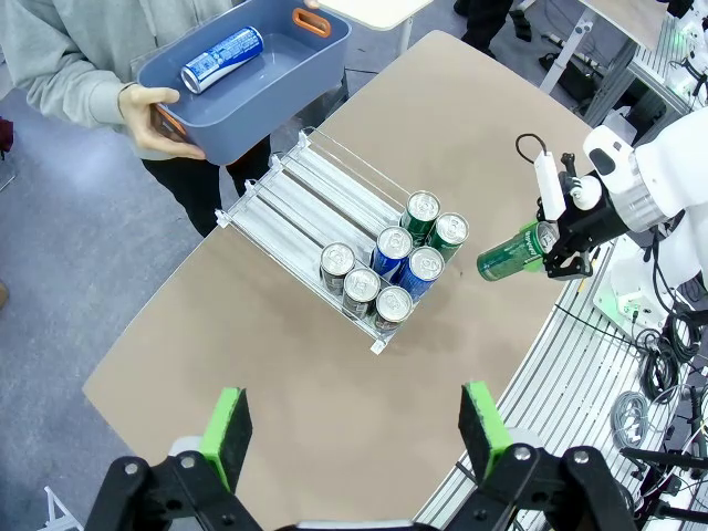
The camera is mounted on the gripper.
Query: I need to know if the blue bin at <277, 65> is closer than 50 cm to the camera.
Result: No
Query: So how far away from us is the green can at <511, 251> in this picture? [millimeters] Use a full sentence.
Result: In this image, the depth of the green can at <511, 251> is roughly 538 mm.
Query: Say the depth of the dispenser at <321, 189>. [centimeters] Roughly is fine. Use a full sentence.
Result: Measured from the camera, the dispenser at <321, 189> is 74 cm away.
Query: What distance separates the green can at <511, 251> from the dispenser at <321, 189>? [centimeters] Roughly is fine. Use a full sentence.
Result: A string stretched from the green can at <511, 251> to the dispenser at <321, 189> would measure 37 cm.
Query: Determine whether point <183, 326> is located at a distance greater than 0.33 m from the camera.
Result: Yes
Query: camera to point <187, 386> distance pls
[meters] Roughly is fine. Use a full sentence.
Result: Along the camera's viewing axis, point <187, 386> is 0.62 m out.
